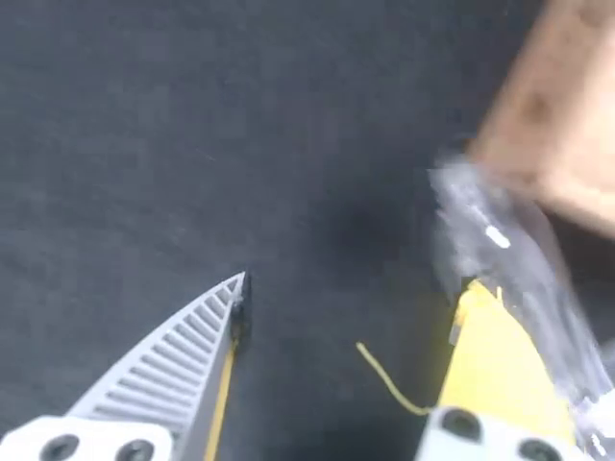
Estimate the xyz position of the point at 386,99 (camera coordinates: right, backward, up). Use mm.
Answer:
(35, -169, 48)

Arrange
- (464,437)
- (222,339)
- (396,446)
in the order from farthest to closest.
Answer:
(396,446) > (222,339) > (464,437)

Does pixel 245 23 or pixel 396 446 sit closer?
pixel 245 23

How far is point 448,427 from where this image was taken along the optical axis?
7.6cm

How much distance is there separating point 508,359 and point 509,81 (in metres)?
0.118

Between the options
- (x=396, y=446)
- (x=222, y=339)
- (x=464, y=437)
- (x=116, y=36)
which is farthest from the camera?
(x=396, y=446)

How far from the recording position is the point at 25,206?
0.563 feet

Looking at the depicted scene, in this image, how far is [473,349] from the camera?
100 mm

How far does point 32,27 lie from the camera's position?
15.9 cm

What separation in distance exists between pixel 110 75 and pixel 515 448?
0.547 feet

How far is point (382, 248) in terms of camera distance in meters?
0.182

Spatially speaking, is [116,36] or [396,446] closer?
[116,36]

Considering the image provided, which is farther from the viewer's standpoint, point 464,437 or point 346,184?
point 346,184

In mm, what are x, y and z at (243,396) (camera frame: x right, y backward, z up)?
(-23, -192, -75)

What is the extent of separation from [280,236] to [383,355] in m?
0.070

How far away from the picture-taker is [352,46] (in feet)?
0.540

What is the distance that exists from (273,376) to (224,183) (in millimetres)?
86

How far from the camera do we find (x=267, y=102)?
0.167 metres

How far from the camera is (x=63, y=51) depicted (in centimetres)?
16.1

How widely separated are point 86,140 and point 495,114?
15.7 cm

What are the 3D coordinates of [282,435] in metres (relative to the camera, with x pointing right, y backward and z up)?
(-0.006, -0.197, -0.094)

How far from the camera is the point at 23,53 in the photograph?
0.527ft

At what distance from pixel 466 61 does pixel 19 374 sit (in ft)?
0.725
